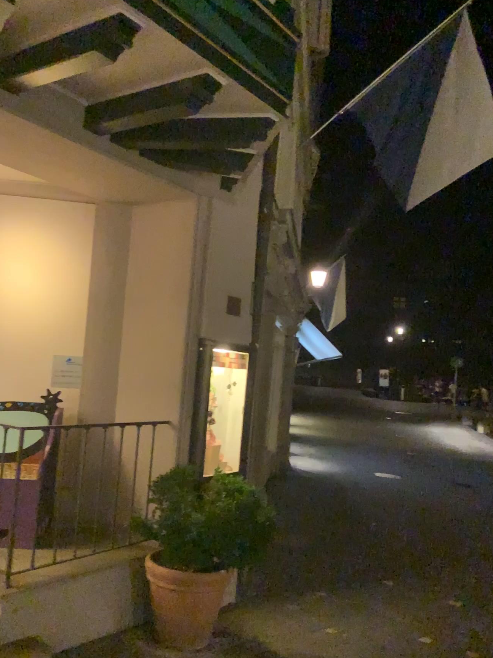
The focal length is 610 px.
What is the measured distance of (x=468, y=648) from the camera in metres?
4.03

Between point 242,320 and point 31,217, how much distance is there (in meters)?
1.86

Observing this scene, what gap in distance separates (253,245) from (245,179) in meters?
0.50

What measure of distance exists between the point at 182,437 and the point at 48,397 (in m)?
1.11

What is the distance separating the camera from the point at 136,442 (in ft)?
14.1

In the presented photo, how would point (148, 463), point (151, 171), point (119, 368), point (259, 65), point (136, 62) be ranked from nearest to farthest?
point (136, 62)
point (259, 65)
point (151, 171)
point (148, 463)
point (119, 368)

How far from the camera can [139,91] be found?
306cm

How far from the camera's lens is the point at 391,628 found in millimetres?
4230

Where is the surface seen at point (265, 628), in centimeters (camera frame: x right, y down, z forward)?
(12, 198, 400)

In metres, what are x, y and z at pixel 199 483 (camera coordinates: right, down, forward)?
(-0.30, 1.00, 3.92)

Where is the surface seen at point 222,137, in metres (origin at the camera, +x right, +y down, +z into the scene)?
(-0.14, -1.09, 3.47)

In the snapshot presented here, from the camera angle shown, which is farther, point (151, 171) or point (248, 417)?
point (248, 417)

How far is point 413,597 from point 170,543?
2408 millimetres

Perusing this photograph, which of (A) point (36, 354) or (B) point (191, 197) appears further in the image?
(A) point (36, 354)

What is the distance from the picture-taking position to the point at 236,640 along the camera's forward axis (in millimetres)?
3780

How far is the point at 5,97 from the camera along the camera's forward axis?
301 cm

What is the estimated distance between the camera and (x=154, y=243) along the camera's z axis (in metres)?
4.50

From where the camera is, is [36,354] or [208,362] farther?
[36,354]

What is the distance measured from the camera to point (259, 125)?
3430 millimetres

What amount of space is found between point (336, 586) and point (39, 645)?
259 cm

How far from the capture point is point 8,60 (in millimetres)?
2792

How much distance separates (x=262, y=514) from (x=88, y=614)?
1.19 m

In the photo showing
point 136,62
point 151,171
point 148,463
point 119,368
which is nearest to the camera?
point 136,62
